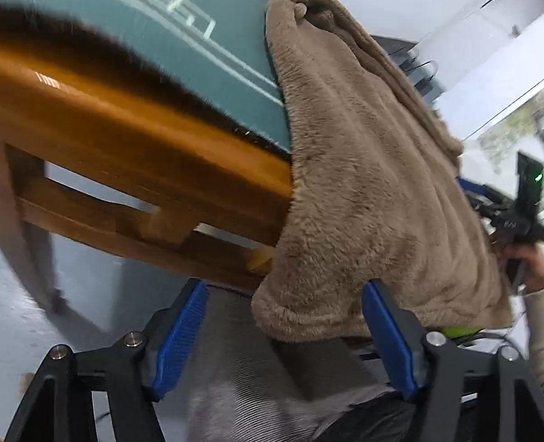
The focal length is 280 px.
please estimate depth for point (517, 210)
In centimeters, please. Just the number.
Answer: 25.3
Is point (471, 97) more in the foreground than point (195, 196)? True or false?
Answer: false
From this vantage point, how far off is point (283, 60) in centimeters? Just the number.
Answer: 12.2
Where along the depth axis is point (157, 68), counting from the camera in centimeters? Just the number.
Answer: 6.5
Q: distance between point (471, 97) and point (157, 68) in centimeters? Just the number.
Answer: 209.6
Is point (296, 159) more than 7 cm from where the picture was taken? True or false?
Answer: true
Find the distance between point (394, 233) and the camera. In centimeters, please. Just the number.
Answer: 10.7
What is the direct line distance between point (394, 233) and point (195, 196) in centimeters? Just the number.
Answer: 7.9
